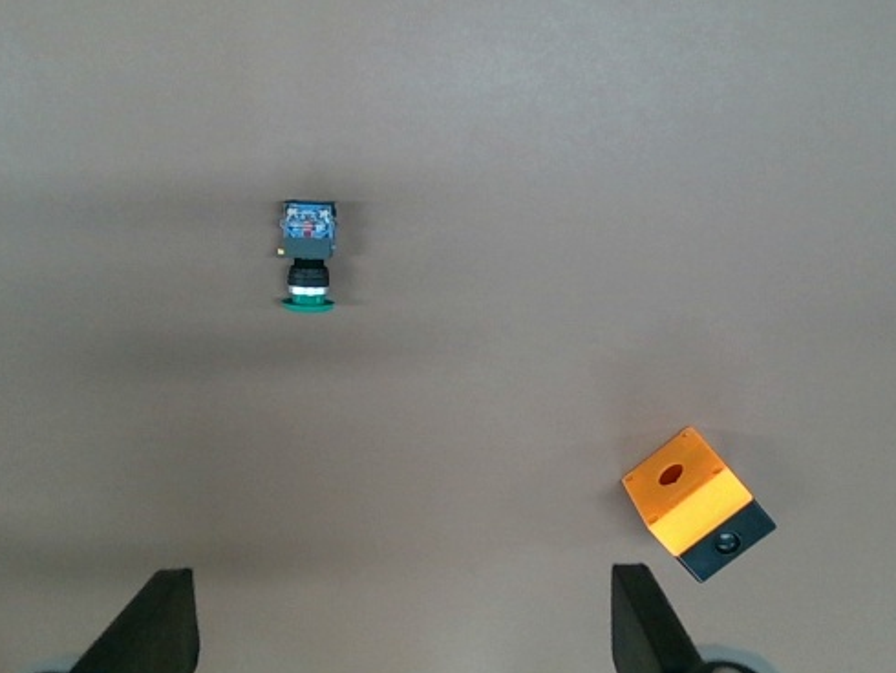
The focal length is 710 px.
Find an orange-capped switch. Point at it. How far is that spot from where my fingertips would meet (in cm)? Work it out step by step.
Where the fingertips would meet: at (404, 578), depth ≈ 16.4 cm
Orange-capped switch: at (688, 496), depth ≈ 50.4 cm
Forward = object depth - fingertip depth = 50.4 - 16.4 = 34.0 cm
Right of the fingertips ≈ 18.1 cm
Down from the fingertips ≈ 6.6 cm
Straight-line distance = √(forward² + right² + down²) = √(34.0² + 18.1² + 6.6²) = 39.1 cm
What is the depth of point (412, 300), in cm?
52.9
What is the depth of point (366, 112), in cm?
49.2
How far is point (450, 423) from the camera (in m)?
0.56
